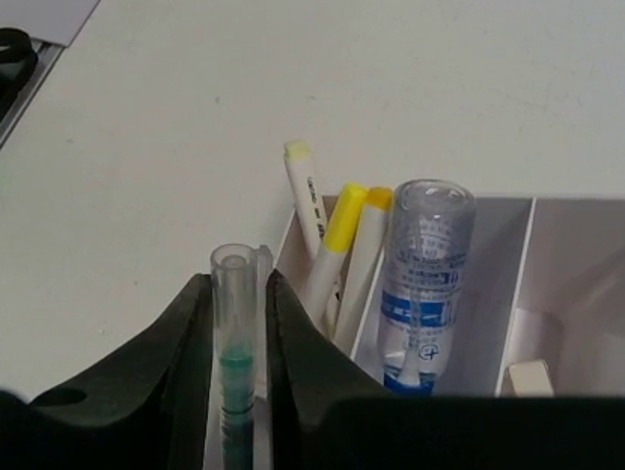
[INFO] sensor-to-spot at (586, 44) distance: 0.396 metres
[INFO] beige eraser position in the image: (530, 377)
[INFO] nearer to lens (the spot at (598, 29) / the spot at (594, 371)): The spot at (594, 371)
